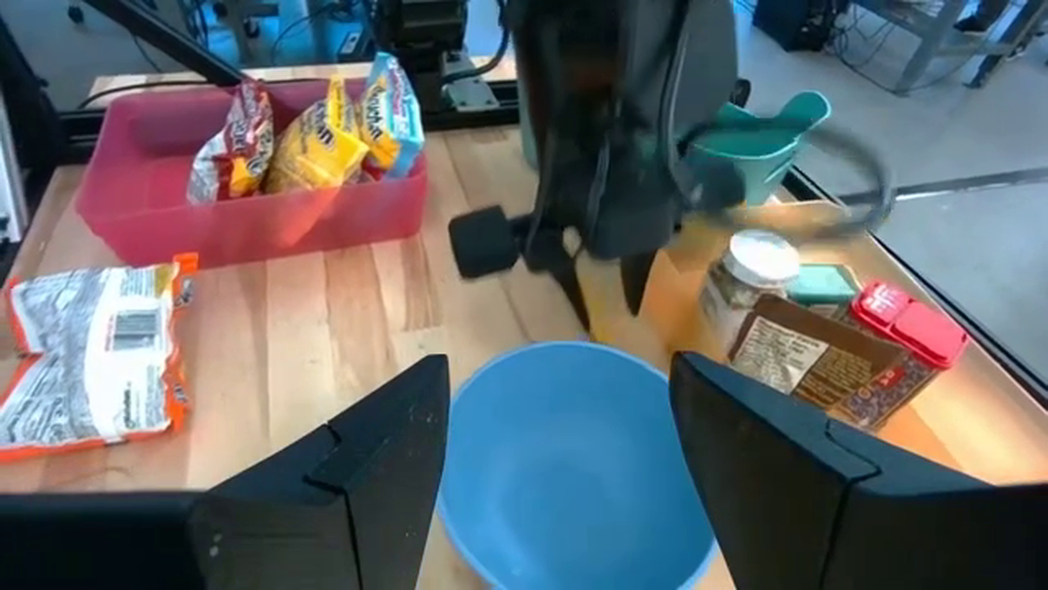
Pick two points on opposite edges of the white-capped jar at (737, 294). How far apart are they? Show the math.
Physical span ≈ 7.9 cm
Endpoints: (711, 333), (778, 237)
Span in the image = √((778 − 711)² + (333 − 237)²) = 117 px
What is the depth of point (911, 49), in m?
2.840
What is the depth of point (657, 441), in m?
0.312
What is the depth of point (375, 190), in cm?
43.1
